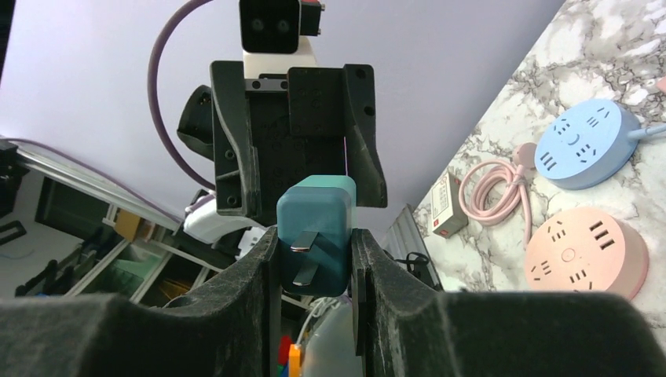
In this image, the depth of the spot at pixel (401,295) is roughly 7 centimetres.
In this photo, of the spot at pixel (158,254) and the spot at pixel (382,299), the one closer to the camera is the spot at pixel (382,299).
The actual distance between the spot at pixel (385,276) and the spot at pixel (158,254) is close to 309 centimetres.
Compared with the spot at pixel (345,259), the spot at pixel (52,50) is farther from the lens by 55 centimetres.
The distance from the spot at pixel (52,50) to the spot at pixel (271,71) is 71 centimetres.
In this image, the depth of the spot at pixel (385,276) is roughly 9 centimetres.
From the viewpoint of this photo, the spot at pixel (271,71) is 25 centimetres away.
